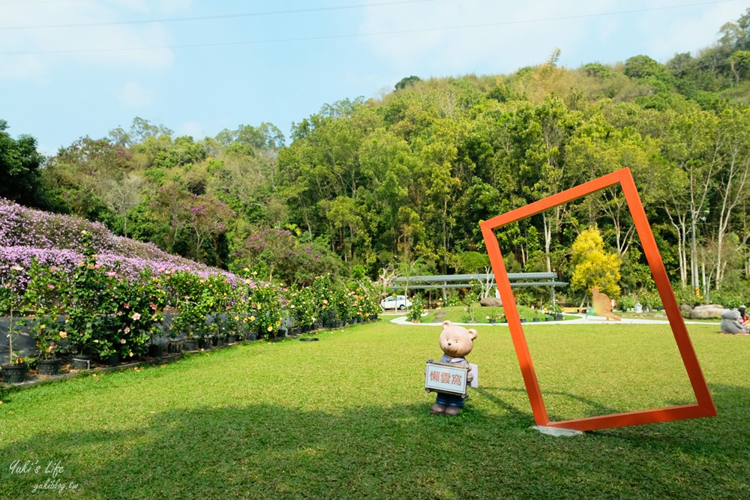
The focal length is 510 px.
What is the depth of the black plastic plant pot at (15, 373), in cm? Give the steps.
Edge pixels: (2, 371), (26, 371)
Actual size ≈ 25.0 cm
Apparent size = 26 − 2 = 24 px
Distance = focal length × actual size / apparent size = 510 × 25.0 / 24 = 531.2 cm
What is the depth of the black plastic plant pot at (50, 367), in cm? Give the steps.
Edge pixels: (37, 366), (60, 366)
Actual size ≈ 26.2 cm
Apparent size = 60 − 37 = 23 px
Distance = focal length × actual size / apparent size = 510 × 26.2 / 23 = 581.0 cm
